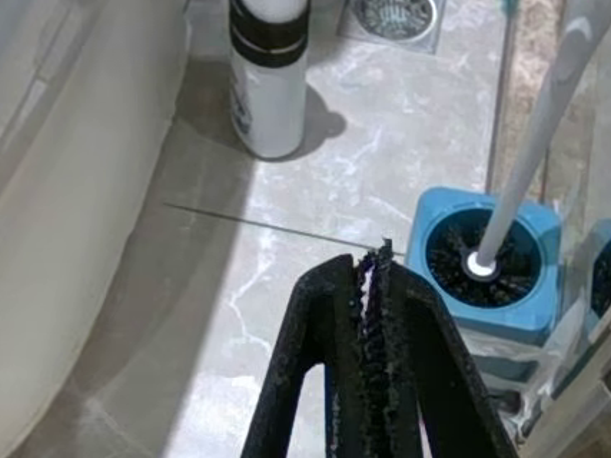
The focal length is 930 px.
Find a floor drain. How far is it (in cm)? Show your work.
Position in the image: (397, 12)
Edges: (353, 5), (434, 16)
Apparent size = sqrt((434 - 353)**2 + (16 - 5)**2) = 82 px
True size ~ 7.7 cm
Distance from the camera = focal length * true size / apparent size = 930 * 7.7 / 82 = 87.3 cm
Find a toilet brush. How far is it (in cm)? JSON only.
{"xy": [485, 236], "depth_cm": 55.2}
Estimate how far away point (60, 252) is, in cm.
66.0
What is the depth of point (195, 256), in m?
0.760
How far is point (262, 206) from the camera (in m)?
0.778
